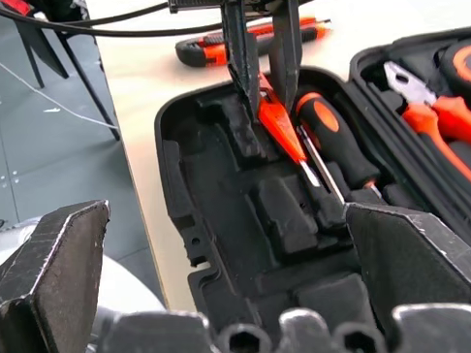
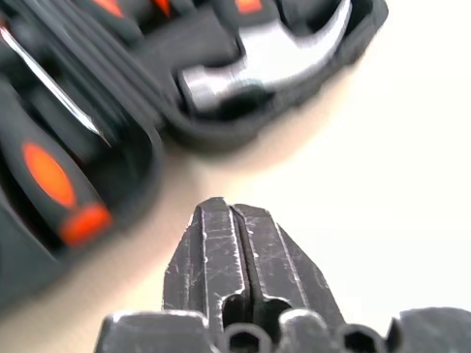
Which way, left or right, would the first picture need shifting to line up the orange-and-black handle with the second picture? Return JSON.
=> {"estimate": "left"}
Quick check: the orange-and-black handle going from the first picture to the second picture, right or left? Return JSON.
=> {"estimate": "left"}
